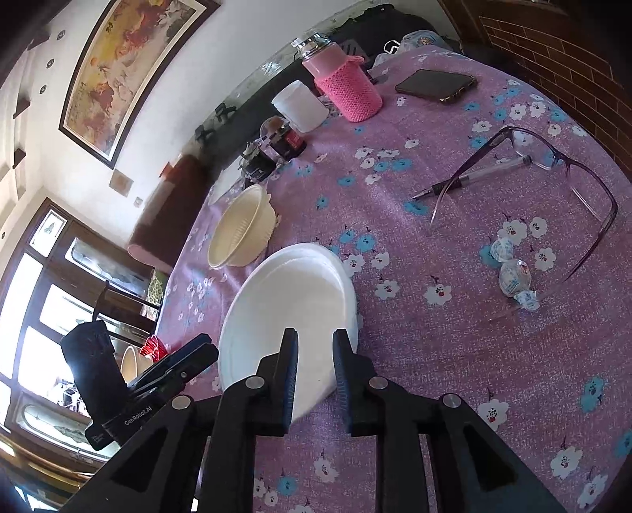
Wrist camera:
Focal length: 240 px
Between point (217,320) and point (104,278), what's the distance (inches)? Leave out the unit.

135.0

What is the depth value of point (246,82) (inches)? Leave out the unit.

50.4

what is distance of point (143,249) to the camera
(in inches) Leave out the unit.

49.9

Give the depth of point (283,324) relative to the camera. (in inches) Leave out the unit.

8.3

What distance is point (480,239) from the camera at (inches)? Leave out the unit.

6.1

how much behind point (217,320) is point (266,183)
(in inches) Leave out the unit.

4.7

